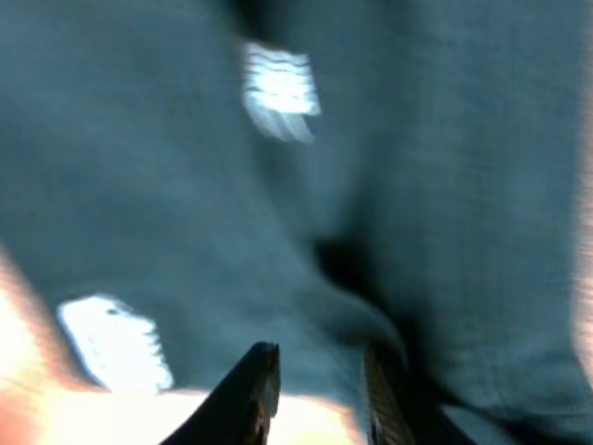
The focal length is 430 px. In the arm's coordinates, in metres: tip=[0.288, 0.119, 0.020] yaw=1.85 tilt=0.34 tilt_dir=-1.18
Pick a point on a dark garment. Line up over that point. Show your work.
Dark garment: at (384, 233)
Where the gripper would land: (356, 283)
Offset right in the picture ≈ 0.006 m
Offset up in the picture ≈ 0.018 m
Picture right, in the arm's axes = (cos(yaw), sin(yaw)) = (cos(1.85), sin(1.85)) = (-0.276, 0.961)
Picture up, in the arm's axes = (-sin(yaw), cos(yaw)) = (-0.961, -0.276)
Move = offset right × picture right + offset up × picture up = 0.006 × (-0.276, 0.961) + 0.018 × (-0.961, -0.276) = (-0.019, 0.001) m
New position = tip + move = (0.288, 0.119) + (-0.019, 0.001) = (0.269, 0.120) m
Distance to move = √((-0.019)² + 0.001²) = 0.019 m
Lined up before moving (within 0.02 m)? 0.019 < 0.02, so yes
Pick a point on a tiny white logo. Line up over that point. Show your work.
Tiny white logo: at (114, 337)
Where the gripper would land: (356, 283)
Offset right in the picture ≈ -0.106 m
Offset up in the picture ≈ -0.059 m
Picture right, in the arm's axes = (cos(yaw), sin(yaw)) = (cos(1.85), sin(1.85)) = (-0.276, 0.961)
Picture up, in the arm's axes = (-sin(yaw), cos(yaw)) = (-0.961, -0.276)
Move = offset right × picture right + offset up × picture up = -0.106 × (-0.276, 0.961) + (-0.059) × (-0.961, -0.276) = (0.086, -0.086) m
New position = tip + move = (0.288, 0.119) + (0.086, -0.086) = (0.374, 0.033) m
Distance to move = √(0.086² + (-0.086)²) = 0.122 m
Lined up before moving (within 0.02 m)? 0.122 ≥ 0.02, so no
